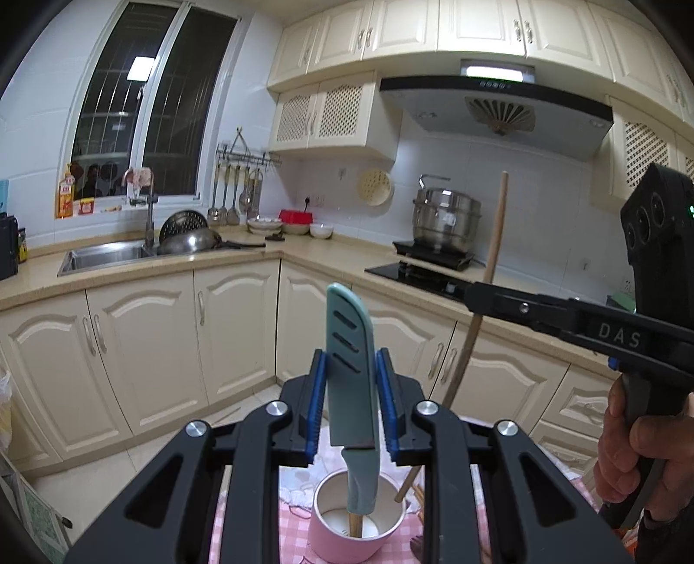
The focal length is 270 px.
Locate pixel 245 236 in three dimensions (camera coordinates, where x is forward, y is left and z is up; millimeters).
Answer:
(1357, 566, 292)

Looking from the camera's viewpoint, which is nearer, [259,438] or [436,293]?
[259,438]

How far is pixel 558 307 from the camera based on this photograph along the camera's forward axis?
0.318ft

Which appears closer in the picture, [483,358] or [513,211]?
[483,358]

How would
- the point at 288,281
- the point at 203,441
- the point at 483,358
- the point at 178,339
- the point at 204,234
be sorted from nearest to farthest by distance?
1. the point at 203,441
2. the point at 483,358
3. the point at 178,339
4. the point at 204,234
5. the point at 288,281

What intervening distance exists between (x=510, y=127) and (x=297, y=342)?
138.7cm

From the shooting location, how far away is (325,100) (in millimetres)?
1200

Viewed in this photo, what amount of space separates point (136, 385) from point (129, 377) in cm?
5.1

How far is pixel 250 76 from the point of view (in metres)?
1.184

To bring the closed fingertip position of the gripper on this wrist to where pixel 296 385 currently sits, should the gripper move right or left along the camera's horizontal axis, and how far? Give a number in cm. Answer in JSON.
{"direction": "left", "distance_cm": 2.0}

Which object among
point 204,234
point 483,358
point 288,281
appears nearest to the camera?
point 483,358

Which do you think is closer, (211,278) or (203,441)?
(203,441)

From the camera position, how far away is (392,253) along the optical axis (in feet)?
4.830

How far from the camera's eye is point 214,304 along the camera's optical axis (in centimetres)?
97.8

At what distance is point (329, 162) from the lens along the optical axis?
1.634 m

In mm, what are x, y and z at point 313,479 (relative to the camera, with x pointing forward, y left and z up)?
(284, 48, -248)

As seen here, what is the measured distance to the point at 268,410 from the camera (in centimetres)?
7.9

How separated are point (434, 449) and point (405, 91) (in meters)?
1.102

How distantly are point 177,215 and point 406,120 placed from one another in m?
1.313

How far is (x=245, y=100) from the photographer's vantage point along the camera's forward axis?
1.245 m

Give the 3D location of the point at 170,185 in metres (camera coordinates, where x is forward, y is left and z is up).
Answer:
(1.191, 1.028, 0.598)

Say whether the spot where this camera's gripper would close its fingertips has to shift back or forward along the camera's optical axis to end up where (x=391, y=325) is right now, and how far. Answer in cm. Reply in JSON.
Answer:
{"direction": "forward", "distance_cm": 79.2}

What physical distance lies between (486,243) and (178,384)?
156.8 cm

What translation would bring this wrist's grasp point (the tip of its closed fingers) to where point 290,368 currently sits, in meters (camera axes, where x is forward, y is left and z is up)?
(1.194, 0.305, -0.368)

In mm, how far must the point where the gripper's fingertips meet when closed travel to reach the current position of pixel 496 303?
87

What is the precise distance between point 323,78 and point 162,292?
1.356 m

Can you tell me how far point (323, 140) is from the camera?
1261mm
